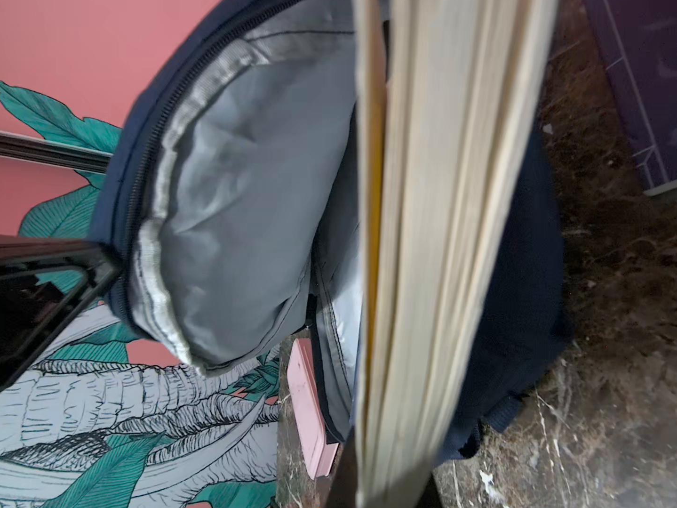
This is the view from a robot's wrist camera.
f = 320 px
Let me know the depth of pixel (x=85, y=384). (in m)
0.684
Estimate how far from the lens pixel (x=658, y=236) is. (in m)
0.132
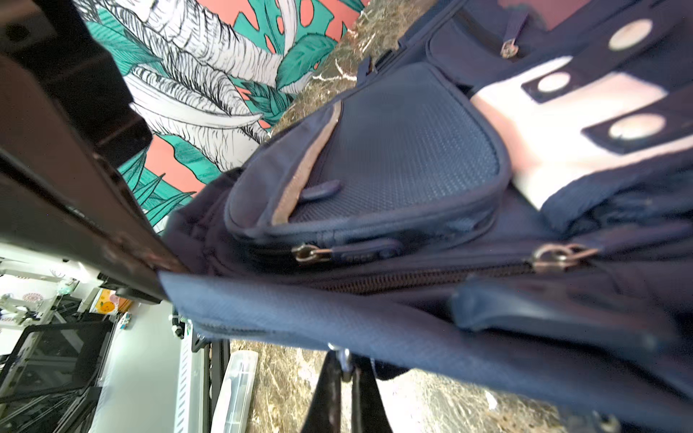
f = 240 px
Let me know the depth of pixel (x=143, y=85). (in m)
0.481
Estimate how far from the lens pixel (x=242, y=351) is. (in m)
0.301
